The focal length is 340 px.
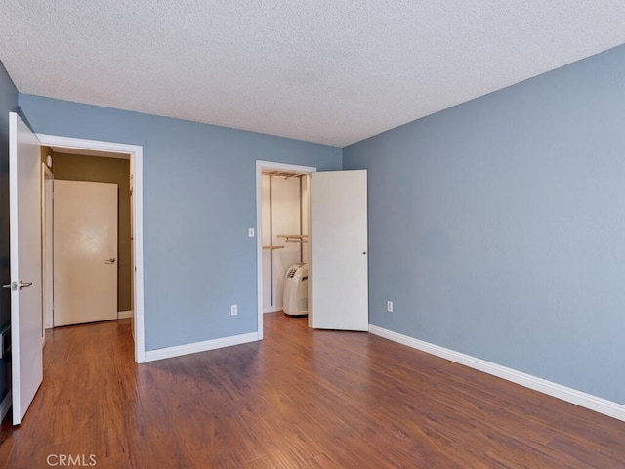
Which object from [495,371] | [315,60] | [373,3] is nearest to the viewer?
[373,3]

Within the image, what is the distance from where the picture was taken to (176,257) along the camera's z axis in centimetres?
346

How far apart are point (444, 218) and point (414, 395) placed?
164 cm

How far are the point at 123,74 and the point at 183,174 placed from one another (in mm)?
1126

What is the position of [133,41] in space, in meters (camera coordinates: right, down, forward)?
(-1.10, -1.18, 2.10)

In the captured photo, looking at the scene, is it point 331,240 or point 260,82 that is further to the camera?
point 331,240

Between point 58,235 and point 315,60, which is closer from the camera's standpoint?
point 315,60

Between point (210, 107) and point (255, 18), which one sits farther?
point (210, 107)

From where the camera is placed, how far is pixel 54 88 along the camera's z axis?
108 inches

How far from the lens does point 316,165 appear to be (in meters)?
4.47

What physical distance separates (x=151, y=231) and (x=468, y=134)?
310 centimetres

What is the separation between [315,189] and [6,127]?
9.68 ft

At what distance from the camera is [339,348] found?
11.9ft

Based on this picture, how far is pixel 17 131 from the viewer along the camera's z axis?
2152mm

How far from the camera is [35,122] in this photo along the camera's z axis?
9.43 feet

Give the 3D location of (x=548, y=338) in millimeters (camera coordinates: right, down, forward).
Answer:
(1743, 769, 2535)

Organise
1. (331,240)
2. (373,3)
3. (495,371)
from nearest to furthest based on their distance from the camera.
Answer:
(373,3)
(495,371)
(331,240)

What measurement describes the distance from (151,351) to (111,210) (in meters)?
2.63

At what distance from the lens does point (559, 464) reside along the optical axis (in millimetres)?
1764

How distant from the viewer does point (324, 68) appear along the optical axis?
2.46 meters

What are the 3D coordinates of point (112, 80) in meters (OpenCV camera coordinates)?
(-1.53, -1.18, 2.63)

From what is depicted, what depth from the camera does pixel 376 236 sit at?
4.16m

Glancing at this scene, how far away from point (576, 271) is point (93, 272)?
5.51m
